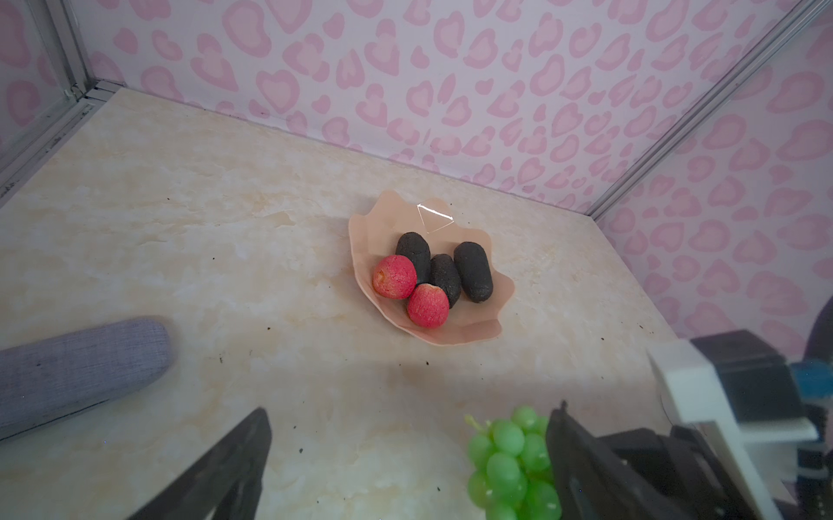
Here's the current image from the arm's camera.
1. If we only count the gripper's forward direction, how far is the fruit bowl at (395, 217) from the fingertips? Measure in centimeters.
Still 37.9 cm.
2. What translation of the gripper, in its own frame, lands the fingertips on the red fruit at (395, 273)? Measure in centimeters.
Go 1.0 cm left, 8.9 cm down and 25.5 cm forward.
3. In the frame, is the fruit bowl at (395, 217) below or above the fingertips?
In the frame, the fruit bowl at (395, 217) is above the fingertips.
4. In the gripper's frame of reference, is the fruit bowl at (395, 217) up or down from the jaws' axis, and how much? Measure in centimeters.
The gripper should go 6.4 cm down.
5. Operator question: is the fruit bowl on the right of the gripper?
No.
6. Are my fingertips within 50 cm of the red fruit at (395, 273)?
Yes.
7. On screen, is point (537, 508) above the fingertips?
No.
